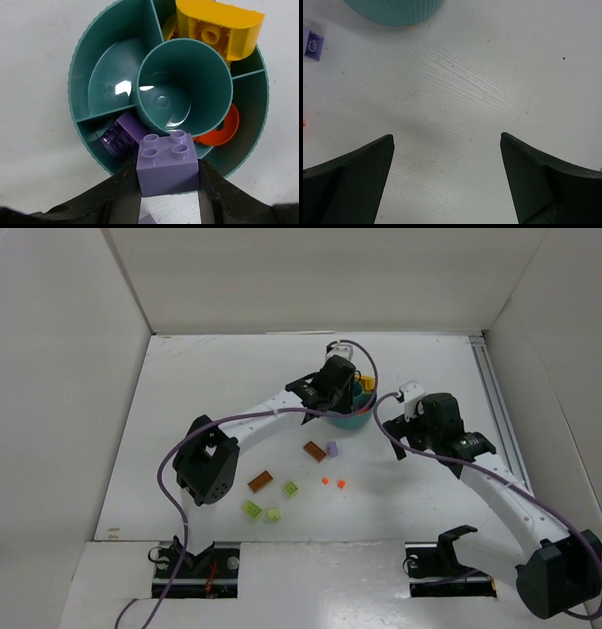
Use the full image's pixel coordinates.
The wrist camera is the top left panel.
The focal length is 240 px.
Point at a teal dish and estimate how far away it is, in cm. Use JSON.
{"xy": [79, 67], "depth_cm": 17.4}
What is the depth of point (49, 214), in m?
0.065
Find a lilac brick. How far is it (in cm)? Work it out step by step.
Pixel: (164, 153)
Edges: (136, 167), (197, 159)
Apparent span = sqrt((197 - 136)^2 + (167 - 159)^2) = 62 px
Physical span ≈ 3.2 cm
Depth = focal length * physical span / apparent span = 240 * 3.2 / 62 = 12.4 cm
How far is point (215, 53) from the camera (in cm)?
15.4
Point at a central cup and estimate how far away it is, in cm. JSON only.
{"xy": [183, 85], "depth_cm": 22.8}
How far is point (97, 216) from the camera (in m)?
0.067
